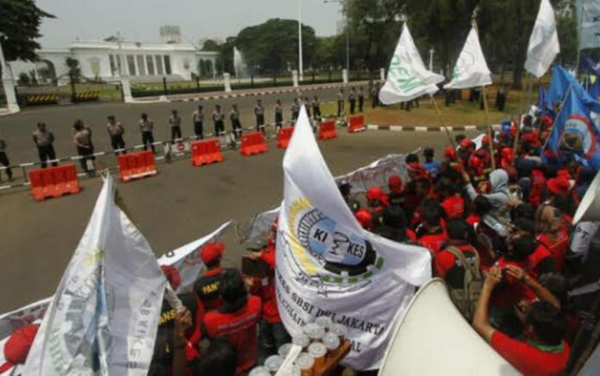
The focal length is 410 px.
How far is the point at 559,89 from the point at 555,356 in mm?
8702

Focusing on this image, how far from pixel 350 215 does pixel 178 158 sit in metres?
11.6

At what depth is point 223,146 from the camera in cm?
1501

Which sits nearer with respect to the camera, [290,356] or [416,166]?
[290,356]

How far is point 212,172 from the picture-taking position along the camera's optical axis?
1162 centimetres

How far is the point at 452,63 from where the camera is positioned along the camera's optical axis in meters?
28.0

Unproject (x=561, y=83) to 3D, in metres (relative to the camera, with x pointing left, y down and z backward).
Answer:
(-5.48, -2.19, -8.53)

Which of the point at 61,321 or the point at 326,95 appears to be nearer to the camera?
the point at 61,321

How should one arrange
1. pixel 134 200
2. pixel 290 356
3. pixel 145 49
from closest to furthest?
1. pixel 290 356
2. pixel 134 200
3. pixel 145 49

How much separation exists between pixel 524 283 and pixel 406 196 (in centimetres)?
285

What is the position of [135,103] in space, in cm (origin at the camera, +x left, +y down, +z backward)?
(1199, -620, -2975)

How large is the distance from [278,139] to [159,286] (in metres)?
13.2

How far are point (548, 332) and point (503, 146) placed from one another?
7.17 metres

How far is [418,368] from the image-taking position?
1.46 metres

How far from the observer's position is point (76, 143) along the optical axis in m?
11.4

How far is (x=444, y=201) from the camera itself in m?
4.85

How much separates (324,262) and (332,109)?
22.8 meters

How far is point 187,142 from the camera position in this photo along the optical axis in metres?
14.1

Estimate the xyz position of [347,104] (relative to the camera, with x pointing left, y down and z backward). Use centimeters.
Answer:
(-317, -551, -2700)

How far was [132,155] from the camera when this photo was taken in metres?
10.8

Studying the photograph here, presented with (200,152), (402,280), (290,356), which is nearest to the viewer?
(290,356)

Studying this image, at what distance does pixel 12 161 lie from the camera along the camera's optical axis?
1370 cm

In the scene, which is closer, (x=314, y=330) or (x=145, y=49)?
(x=314, y=330)
